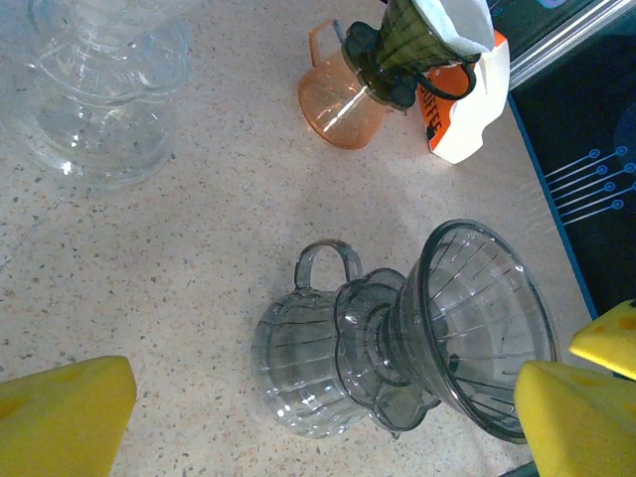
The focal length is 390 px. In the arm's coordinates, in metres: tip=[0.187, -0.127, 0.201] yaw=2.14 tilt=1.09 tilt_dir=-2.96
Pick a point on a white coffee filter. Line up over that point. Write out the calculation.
White coffee filter: at (457, 19)
Spot straight below the gripper: (134, 415)
Offset right in the picture ≈ 0.133 m
Offset up in the picture ≈ 0.278 m
Picture right, in the arm's axes = (cos(yaw), sin(yaw)) = (cos(2.14), sin(2.14)) = (-0.539, 0.842)
Picture up, in the arm's axes = (-sin(yaw), cos(yaw)) = (-0.842, -0.539)
Move = offset right × picture right + offset up × picture up = 0.133 × (-0.539, 0.842) + 0.278 × (-0.842, -0.539) = (-0.306, -0.038) m
New position = tip + move = (0.187, -0.127) + (-0.306, -0.038) = (-0.119, -0.165) m
Distance to move = √((-0.306)² + (-0.038)²) = 0.308 m
Lined up to begin with (within 0.02 m)? 0.308 ≥ 0.02, so no
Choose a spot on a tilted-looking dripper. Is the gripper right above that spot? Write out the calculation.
Tilted-looking dripper: at (487, 318)
Spot straight below the gripper: (134, 415)
Offset right in the picture ≈ 0.149 m
Offset up in the picture ≈ 0.052 m
Picture right, in the arm's axes = (cos(yaw), sin(yaw)) = (cos(2.14), sin(2.14)) = (-0.539, 0.842)
Picture up, in the arm's axes = (-sin(yaw), cos(yaw)) = (-0.842, -0.539)
Move = offset right × picture right + offset up × picture up = 0.149 × (-0.539, 0.842) + 0.052 × (-0.842, -0.539) = (-0.124, 0.097) m
New position = tip + move = (0.187, -0.127) + (-0.124, 0.097) = (0.063, -0.030) m
Distance to move = √((-0.124)² + 0.097²) = 0.157 m
Lined up (within 0.02 m)? 0.157 ≥ 0.02, so no
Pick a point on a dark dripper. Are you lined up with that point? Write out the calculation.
Dark dripper: at (408, 45)
Spot straight below the gripper: (134, 415)
Offset right in the picture ≈ 0.119 m
Offset up in the picture ≈ 0.279 m
Picture right, in the arm's axes = (cos(yaw), sin(yaw)) = (cos(2.14), sin(2.14)) = (-0.539, 0.842)
Picture up, in the arm's axes = (-sin(yaw), cos(yaw)) = (-0.842, -0.539)
Move = offset right × picture right + offset up × picture up = 0.119 × (-0.539, 0.842) + 0.279 × (-0.842, -0.539) = (-0.299, -0.050) m
New position = tip + move = (0.187, -0.127) + (-0.299, -0.050) = (-0.112, -0.177) m
Distance to move = √((-0.299)² + (-0.050)²) = 0.303 m
Lined up (within 0.02 m)? 0.303 ≥ 0.02, so no
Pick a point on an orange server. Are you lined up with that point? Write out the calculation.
Orange server: at (338, 99)
Spot straight below the gripper: (134, 415)
Offset right in the picture ≈ 0.112 m
Offset up in the picture ≈ 0.286 m
Picture right, in the arm's axes = (cos(yaw), sin(yaw)) = (cos(2.14), sin(2.14)) = (-0.539, 0.842)
Picture up, in the arm's axes = (-sin(yaw), cos(yaw)) = (-0.842, -0.539)
Move = offset right × picture right + offset up × picture up = 0.112 × (-0.539, 0.842) + 0.286 × (-0.842, -0.539) = (-0.301, -0.060) m
New position = tip + move = (0.187, -0.127) + (-0.301, -0.060) = (-0.114, -0.187) m
Distance to move = √((-0.301)² + (-0.060)²) = 0.307 m
Lined up (within 0.02 m)? 0.307 ≥ 0.02, so no
